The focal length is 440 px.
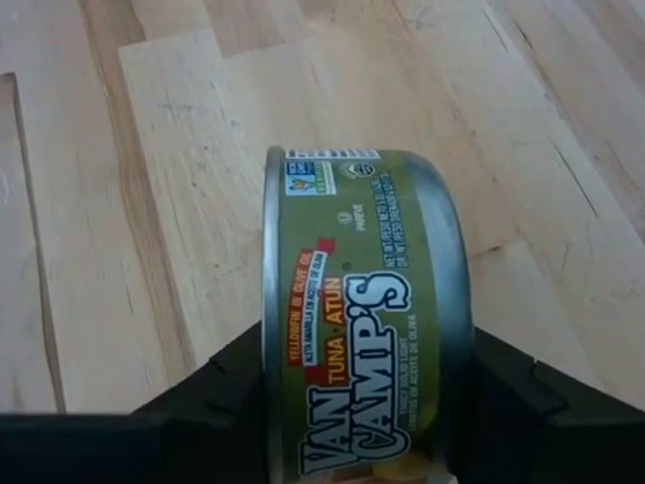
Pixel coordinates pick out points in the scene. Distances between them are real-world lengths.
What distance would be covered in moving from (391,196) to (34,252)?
5.67 inches

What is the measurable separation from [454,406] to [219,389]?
1.68 inches

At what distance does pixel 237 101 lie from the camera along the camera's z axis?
0.192 meters

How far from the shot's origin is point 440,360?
3.03 inches

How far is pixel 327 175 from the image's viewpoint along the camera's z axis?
0.092 m

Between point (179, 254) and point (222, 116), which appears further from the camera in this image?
point (222, 116)

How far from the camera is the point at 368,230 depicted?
8.2 centimetres

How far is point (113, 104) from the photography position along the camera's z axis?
18.8 cm

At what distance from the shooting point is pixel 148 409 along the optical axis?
6.0cm

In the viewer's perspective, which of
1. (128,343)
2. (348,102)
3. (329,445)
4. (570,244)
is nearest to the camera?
(329,445)

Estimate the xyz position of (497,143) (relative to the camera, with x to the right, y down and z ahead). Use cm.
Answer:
(7.7, -4.3, 19.0)

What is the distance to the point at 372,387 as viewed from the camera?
2.99 inches

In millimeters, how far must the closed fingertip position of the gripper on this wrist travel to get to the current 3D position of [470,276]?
74

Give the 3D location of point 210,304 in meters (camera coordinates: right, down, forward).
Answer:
(-0.041, 0.023, 0.158)

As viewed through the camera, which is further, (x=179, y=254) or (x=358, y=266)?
(x=179, y=254)

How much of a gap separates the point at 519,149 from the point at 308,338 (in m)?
0.154

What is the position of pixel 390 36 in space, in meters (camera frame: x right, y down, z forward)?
(0.033, -0.099, 0.210)

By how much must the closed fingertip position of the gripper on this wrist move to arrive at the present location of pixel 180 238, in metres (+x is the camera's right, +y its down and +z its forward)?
(-0.064, -0.021, 0.057)

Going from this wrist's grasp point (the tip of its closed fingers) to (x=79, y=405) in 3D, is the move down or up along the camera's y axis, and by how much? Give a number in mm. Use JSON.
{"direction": "down", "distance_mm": 34}

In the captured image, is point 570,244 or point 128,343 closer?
point 128,343

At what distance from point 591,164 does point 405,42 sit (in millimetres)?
102

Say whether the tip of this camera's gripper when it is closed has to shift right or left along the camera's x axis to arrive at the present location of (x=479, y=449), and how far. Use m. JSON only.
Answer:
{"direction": "right", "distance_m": 0.018}

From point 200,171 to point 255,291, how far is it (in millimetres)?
56

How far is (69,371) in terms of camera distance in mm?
147

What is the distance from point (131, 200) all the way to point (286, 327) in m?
0.122

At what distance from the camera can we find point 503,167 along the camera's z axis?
0.608 ft

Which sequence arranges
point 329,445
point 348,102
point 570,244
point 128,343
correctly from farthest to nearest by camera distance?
point 348,102, point 570,244, point 128,343, point 329,445
